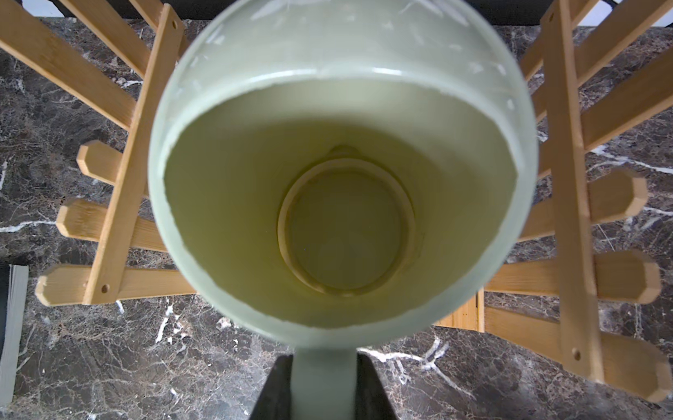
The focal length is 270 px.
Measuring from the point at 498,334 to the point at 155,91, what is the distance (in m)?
0.326

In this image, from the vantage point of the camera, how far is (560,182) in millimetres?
170

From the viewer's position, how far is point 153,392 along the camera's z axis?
0.284m

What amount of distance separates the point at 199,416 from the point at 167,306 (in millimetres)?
113

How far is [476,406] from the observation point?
26.7 centimetres

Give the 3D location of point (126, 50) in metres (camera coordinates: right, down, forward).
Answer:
(-0.142, -0.101, 0.176)

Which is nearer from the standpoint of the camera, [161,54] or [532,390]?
[161,54]

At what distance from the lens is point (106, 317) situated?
30.4cm

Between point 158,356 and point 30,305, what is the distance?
18.3 centimetres

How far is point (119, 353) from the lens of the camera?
29.4 centimetres

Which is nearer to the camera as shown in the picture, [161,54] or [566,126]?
[566,126]

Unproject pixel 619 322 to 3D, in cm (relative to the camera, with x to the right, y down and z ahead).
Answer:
(26.4, 9.8, 27.6)

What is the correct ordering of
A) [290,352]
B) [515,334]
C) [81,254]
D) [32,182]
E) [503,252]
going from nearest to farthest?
[503,252] < [515,334] < [290,352] < [81,254] < [32,182]

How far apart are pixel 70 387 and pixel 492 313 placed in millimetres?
447

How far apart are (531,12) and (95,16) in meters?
0.438

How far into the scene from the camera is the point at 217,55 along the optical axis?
7.4cm

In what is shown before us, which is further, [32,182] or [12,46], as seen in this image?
[32,182]

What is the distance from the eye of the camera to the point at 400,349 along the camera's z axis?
281mm

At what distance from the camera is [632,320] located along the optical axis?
0.276 m

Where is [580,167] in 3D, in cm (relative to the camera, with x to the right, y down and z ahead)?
(13.3, -2.2, 16.0)

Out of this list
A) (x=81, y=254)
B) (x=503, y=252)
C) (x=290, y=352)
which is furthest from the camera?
(x=81, y=254)

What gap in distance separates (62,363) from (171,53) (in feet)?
1.134

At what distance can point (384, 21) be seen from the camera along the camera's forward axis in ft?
0.229
